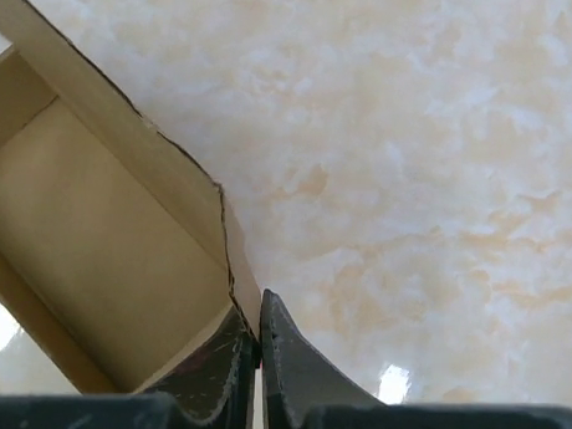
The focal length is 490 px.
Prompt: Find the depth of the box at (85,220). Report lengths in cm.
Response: around 28.6 cm

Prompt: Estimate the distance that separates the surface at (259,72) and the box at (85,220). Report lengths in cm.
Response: around 14.3 cm

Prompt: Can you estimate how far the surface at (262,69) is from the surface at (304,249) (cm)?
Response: around 12.2 cm

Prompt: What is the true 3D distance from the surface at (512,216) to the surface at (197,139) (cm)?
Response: around 19.9 cm

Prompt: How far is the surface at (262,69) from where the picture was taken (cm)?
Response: around 32.0 cm

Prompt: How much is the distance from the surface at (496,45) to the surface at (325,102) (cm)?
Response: around 12.4 cm

